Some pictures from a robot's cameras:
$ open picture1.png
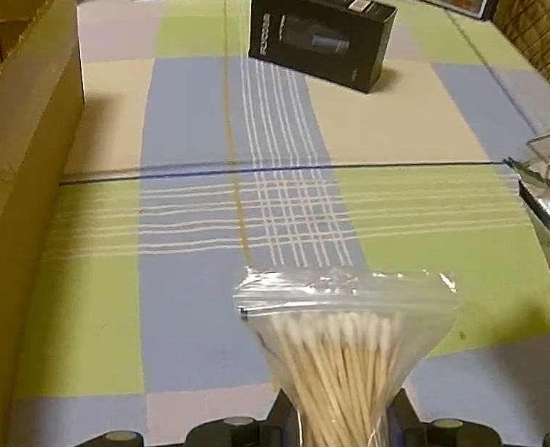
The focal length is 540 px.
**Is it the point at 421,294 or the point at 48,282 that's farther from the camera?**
The point at 48,282

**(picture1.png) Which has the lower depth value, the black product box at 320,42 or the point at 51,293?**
The point at 51,293

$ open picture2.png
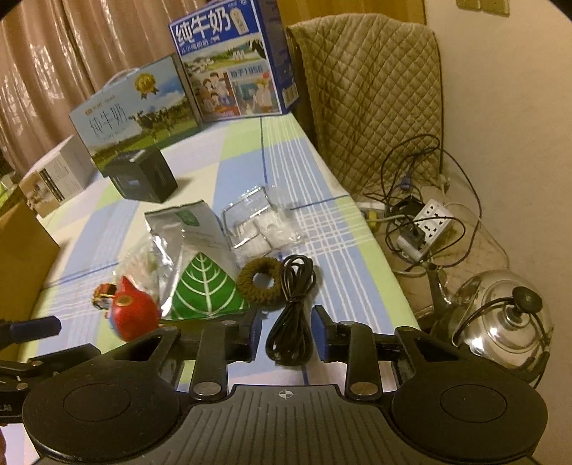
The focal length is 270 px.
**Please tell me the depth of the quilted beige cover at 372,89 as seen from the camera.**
55.8 cm

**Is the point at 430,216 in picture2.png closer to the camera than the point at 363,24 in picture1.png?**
No

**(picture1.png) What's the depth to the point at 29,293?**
29.8 cm

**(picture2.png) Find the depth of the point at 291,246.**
25.9 cm

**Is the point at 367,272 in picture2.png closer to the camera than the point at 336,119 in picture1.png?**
Yes

